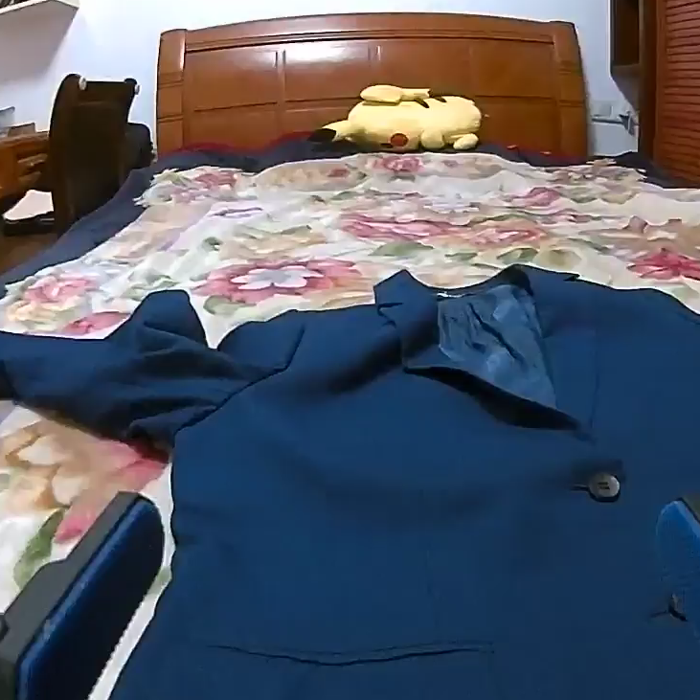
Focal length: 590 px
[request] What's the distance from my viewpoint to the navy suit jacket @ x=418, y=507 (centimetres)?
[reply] 28.6 cm.
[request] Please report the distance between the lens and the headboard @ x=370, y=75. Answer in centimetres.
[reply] 179.1 cm.
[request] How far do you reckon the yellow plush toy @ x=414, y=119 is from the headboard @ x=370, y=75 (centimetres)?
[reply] 29.5 cm.
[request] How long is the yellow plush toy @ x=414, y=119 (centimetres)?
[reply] 39.7 cm.
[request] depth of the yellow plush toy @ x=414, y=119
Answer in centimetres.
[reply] 164.6 cm.
